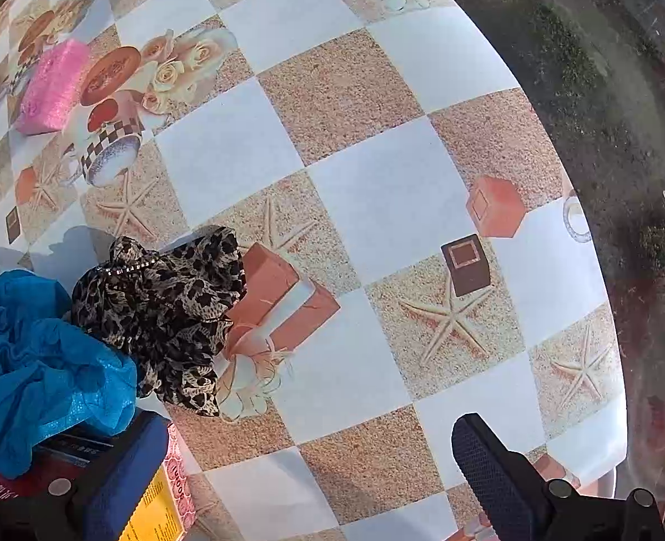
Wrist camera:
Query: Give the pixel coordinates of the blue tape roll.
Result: Not in this picture.
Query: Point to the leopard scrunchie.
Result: x=165, y=315
